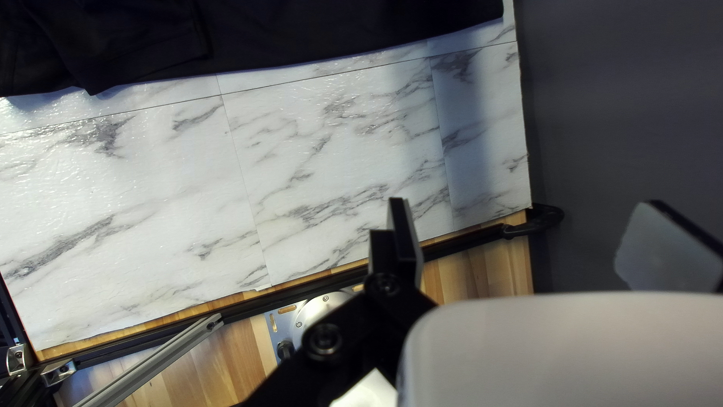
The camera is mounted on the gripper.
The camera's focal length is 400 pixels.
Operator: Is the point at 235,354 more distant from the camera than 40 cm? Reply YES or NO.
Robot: YES.
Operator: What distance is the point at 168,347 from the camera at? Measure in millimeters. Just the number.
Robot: 476
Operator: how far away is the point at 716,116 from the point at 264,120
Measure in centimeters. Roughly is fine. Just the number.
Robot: 54
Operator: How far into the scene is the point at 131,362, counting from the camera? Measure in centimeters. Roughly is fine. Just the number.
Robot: 54
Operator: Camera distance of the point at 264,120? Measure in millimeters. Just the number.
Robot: 540
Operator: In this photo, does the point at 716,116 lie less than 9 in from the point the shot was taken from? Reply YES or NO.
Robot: NO.
